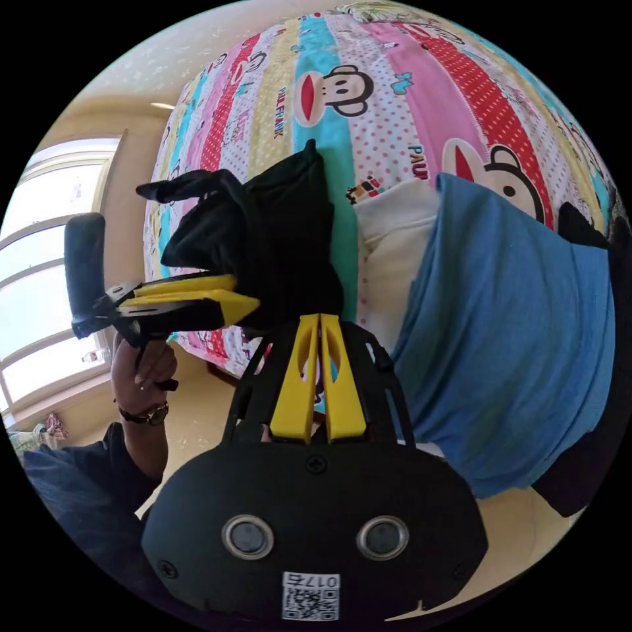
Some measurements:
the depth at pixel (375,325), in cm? 18.5
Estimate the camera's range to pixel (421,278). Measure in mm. 130
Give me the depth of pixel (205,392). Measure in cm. 132.9
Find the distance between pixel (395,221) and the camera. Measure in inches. 5.7
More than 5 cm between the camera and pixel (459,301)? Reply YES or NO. YES
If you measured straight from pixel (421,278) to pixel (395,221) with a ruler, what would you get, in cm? 6.1
